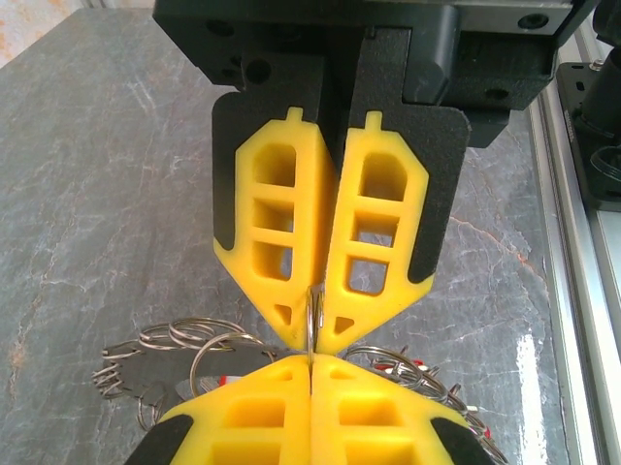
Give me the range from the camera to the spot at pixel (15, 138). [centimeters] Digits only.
44.2
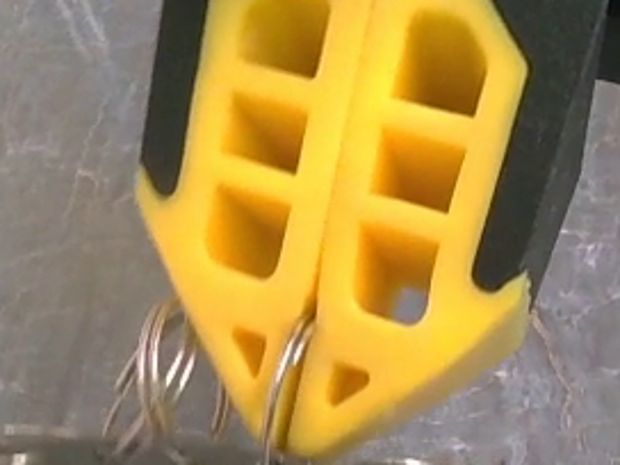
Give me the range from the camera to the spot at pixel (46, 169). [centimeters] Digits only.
45.1
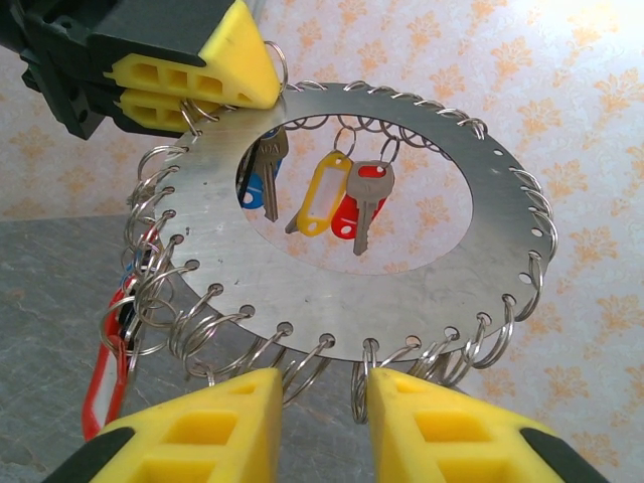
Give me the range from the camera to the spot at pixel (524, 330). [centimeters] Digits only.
57.5
